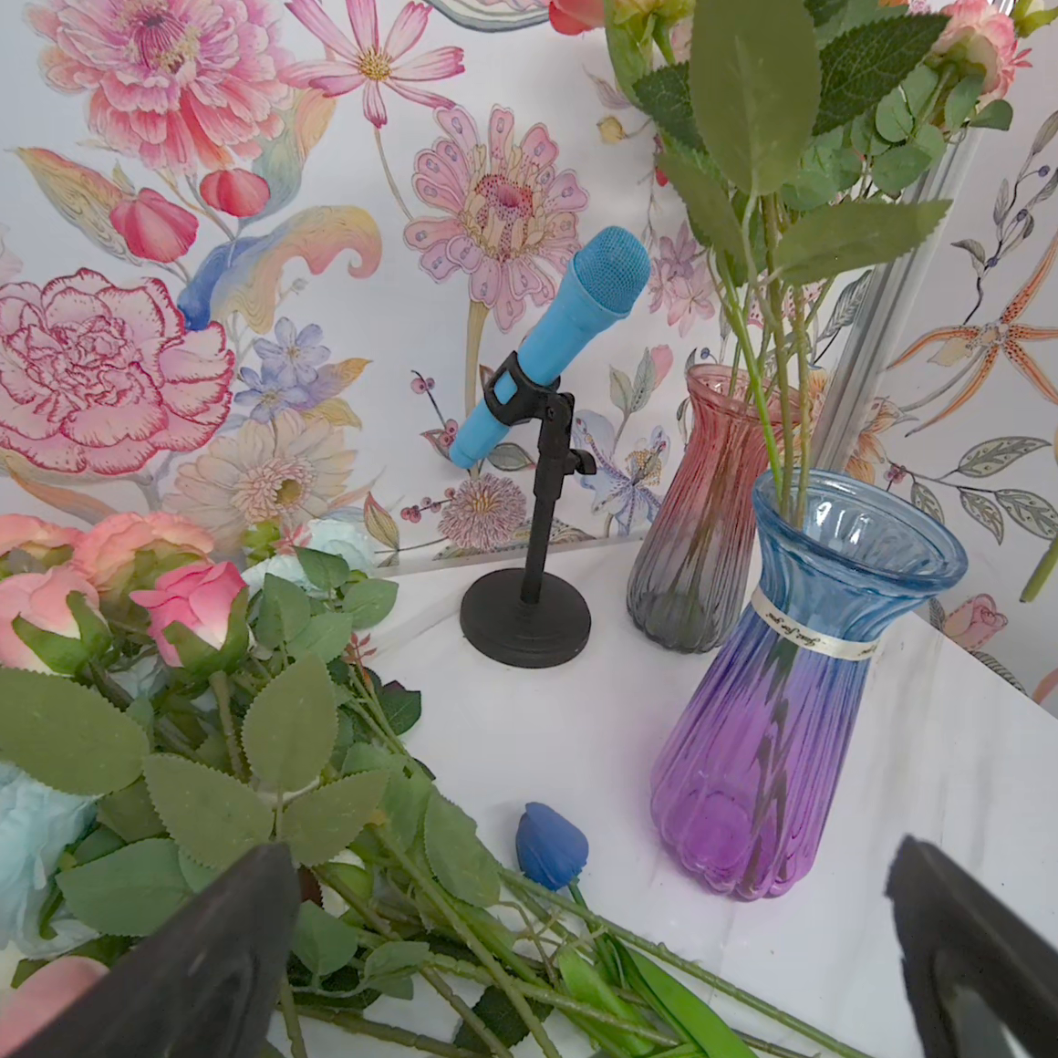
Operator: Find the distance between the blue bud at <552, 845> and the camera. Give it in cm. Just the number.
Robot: 32.8
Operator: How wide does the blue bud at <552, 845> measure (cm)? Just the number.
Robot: 3.9
